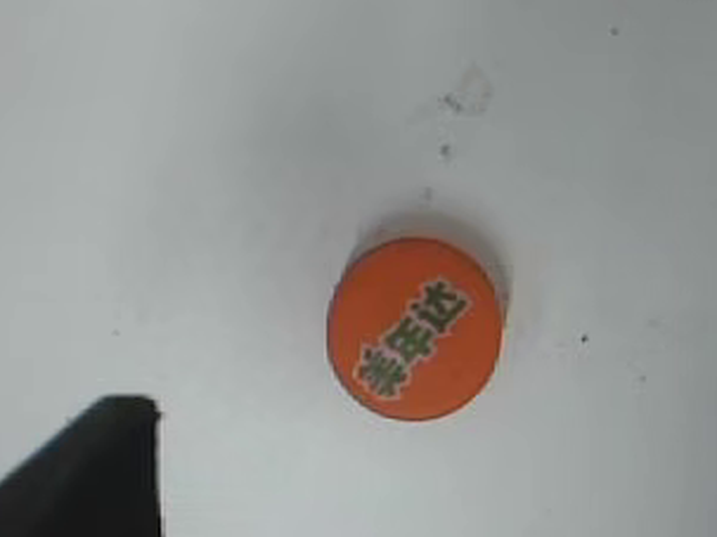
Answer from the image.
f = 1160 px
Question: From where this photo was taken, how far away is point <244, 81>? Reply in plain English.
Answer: Point <244, 81> sits 18.7 cm from the camera.

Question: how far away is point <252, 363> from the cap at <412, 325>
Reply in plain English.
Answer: Measured in 3D, the distance from the cap at <412, 325> to point <252, 363> is 3.2 cm.

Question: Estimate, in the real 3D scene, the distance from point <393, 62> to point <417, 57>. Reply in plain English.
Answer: The segment joining point <393, 62> and point <417, 57> has a length of 0.4 cm.

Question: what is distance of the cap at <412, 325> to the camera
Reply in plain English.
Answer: The cap at <412, 325> is at a depth of 17.9 cm.

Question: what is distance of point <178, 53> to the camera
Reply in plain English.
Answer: Seen from the camera, point <178, 53> lies at a depth of 18.7 cm.

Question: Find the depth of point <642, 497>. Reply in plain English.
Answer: Seen from the camera, point <642, 497> lies at a depth of 19.3 cm.

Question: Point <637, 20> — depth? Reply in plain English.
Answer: Looking through the camera, point <637, 20> is about 17.8 cm away.

